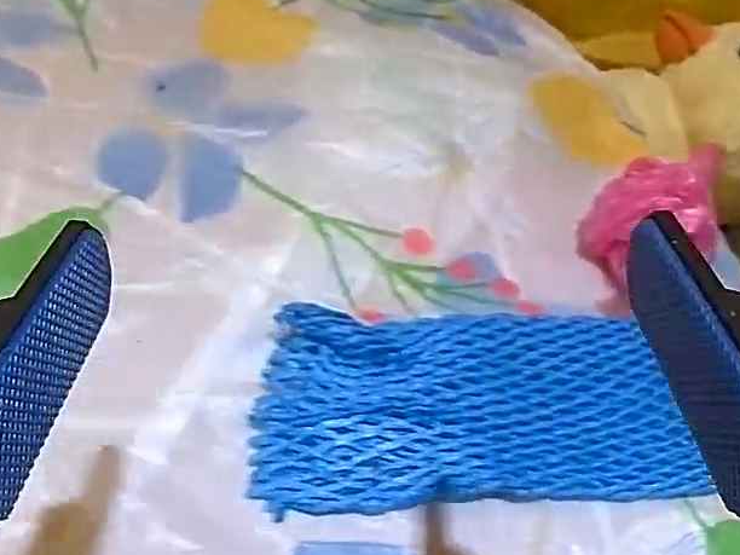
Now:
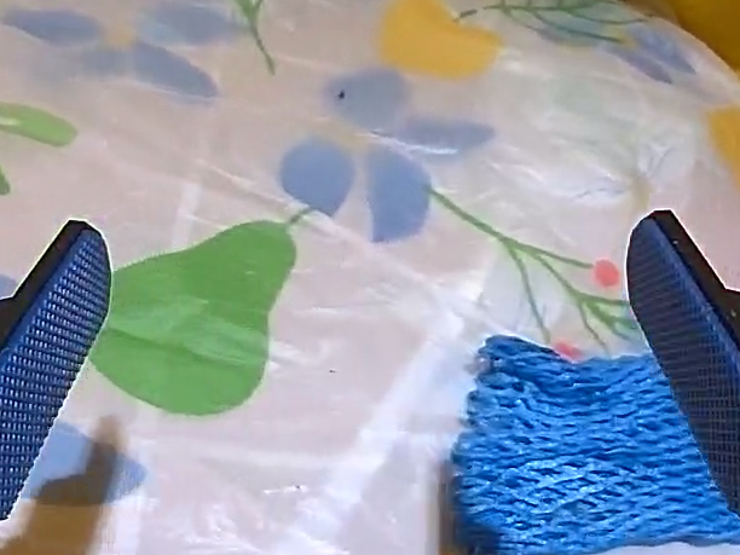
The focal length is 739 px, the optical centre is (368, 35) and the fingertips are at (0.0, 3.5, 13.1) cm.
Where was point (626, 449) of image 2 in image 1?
[423, 407]
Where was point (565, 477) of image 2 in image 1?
[361, 434]
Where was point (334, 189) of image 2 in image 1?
[147, 174]
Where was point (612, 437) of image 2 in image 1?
[408, 395]
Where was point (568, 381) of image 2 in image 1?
[361, 343]
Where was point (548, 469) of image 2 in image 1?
[343, 428]
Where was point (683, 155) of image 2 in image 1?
[502, 124]
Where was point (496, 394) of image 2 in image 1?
[293, 358]
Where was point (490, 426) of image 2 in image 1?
[286, 388]
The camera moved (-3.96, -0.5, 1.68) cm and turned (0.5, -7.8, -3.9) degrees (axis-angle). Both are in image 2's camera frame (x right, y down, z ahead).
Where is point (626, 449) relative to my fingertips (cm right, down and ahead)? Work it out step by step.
Same point in image 1: (423, 407)
Lens distortion: too large to triangulate
Estimated depth ≈ 18.3 cm
Right of the camera ≈ 7.6 cm
Down from the camera ≈ 12.2 cm
Offset = (right, down, depth) - fingertips = (7.6, 12.2, 18.3) - (0.0, 3.5, 13.1) = (7.6, 8.7, 5.2) cm
Would closing now pinch that exact spot? no
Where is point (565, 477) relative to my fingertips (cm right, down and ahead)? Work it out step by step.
Same point in image 1: (361, 434)
Lens distortion: too large to triangulate
Estimated depth ≈ 17.7 cm
Right of the camera ≈ 5.6 cm
Down from the camera ≈ 12.5 cm
Offset = (right, down, depth) - fingertips = (5.6, 12.5, 17.7) - (0.0, 3.5, 13.1) = (5.6, 9.0, 4.6) cm
Would closing now pinch that exact spot? no
